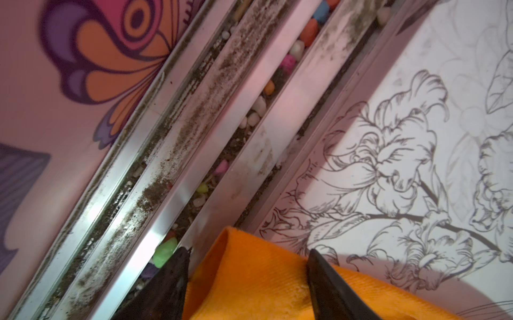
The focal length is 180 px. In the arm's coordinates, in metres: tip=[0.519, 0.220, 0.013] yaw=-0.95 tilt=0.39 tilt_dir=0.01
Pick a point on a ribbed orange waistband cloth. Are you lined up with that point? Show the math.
Ribbed orange waistband cloth: pixel (248, 280)
Spot straight below the gripper: (248, 258)
Offset right in the image ≈ -0.003 m
Offset up in the image ≈ 0.002 m
Image right, in the arm's axes = (cos(yaw), sin(yaw)) = (cos(-0.95), sin(-0.95)) = (0.582, -0.813)
Image up, in the arm's axes = (-sin(yaw), cos(yaw)) = (0.813, 0.582)
Move = offset right · image right + offset up · image up = -0.003 · (0.582, -0.813) + 0.002 · (0.813, 0.582) = (0.000, 0.004) m
Target = tip + move = (0.519, 0.220) + (0.000, 0.004) = (0.519, 0.224) m
Length of the move = √(0.000² + 0.004²) = 0.004 m
Lined up (within 0.02 m)? 0.004 < 0.02, so yes
